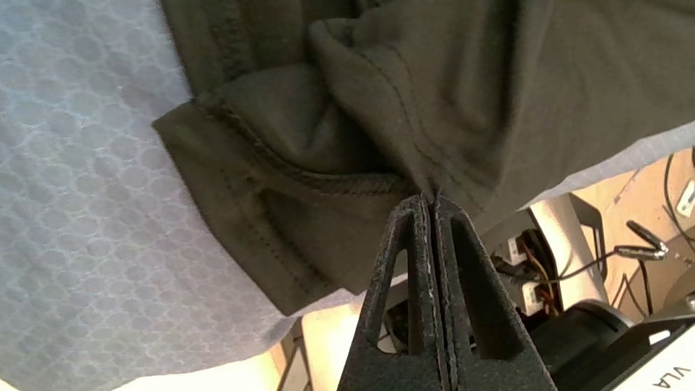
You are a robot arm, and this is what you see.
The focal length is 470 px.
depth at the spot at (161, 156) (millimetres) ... 138
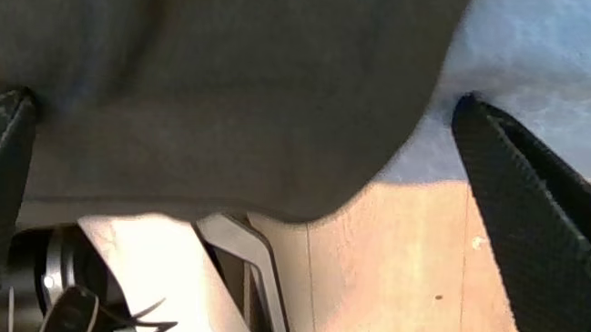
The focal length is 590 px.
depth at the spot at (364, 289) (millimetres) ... 829
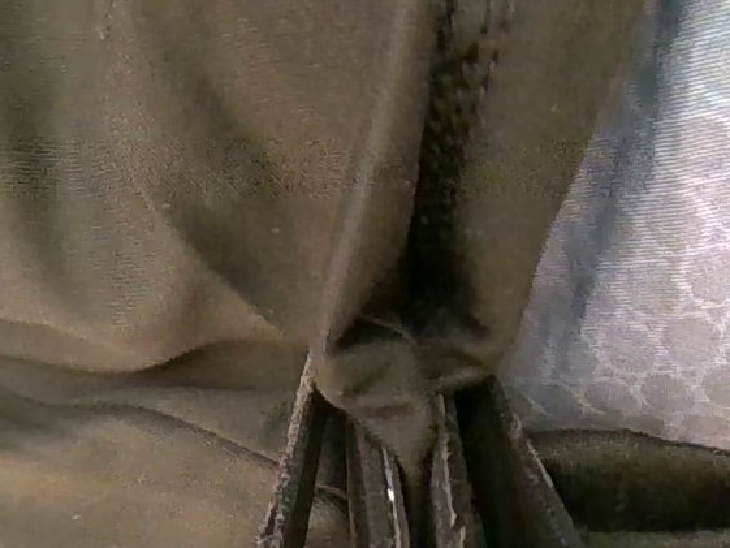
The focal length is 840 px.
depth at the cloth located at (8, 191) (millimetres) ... 129
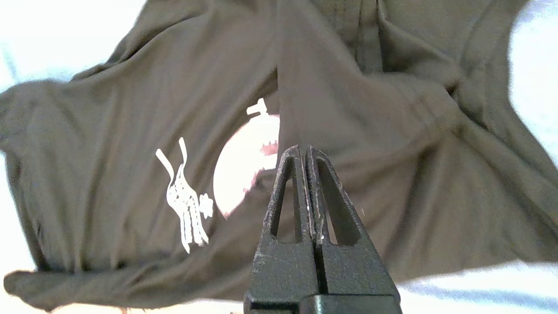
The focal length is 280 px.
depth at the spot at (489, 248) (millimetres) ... 197
